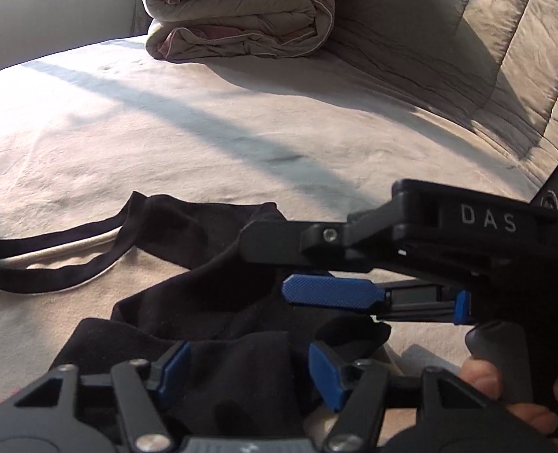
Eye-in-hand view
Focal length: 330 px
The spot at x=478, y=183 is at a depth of 0.41 metres.
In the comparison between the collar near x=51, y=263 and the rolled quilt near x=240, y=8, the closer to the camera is the collar.
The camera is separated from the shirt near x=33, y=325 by 0.17 metres.
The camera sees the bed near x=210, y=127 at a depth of 0.41 metres.
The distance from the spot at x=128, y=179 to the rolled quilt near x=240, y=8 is 0.64 metres.
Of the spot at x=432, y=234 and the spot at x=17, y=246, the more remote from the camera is the spot at x=17, y=246.
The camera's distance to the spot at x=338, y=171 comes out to 0.37 metres.
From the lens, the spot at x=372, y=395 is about 0.08 metres away.
